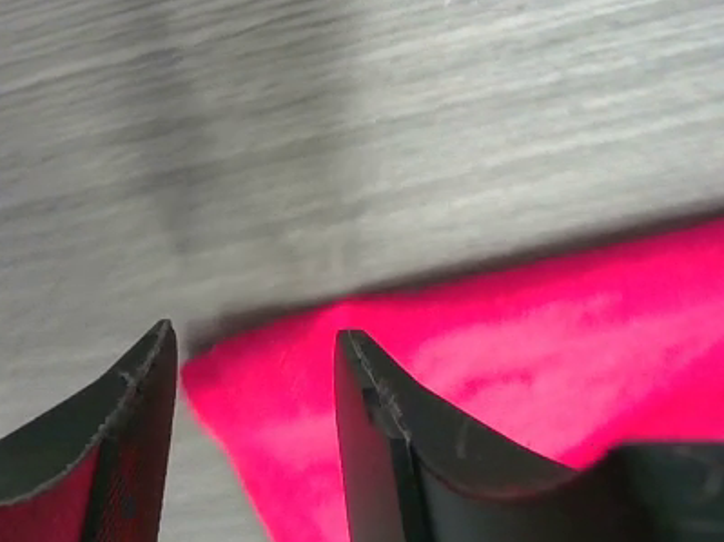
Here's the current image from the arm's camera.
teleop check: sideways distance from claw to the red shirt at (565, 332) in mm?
69mm right

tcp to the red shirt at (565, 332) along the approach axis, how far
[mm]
6mm

